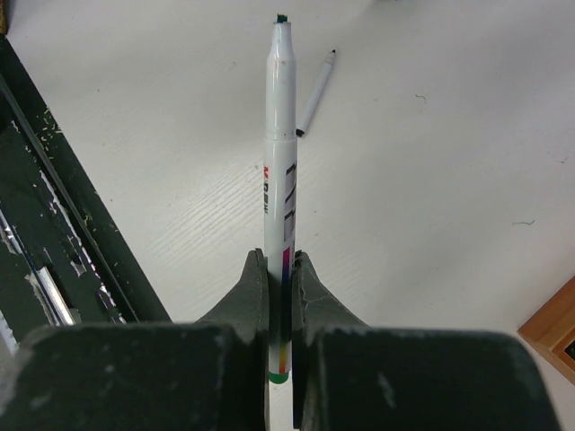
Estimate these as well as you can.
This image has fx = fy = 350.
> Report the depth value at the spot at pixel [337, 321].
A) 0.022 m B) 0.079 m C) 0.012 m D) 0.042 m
B
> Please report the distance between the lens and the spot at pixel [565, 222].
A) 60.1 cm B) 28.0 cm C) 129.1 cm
B
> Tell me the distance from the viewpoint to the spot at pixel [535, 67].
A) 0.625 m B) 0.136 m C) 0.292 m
C
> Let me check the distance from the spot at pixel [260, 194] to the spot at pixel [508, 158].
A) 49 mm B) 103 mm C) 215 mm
C
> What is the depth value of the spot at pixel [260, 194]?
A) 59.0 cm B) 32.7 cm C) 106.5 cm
B
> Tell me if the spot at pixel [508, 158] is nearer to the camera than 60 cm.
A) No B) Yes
B
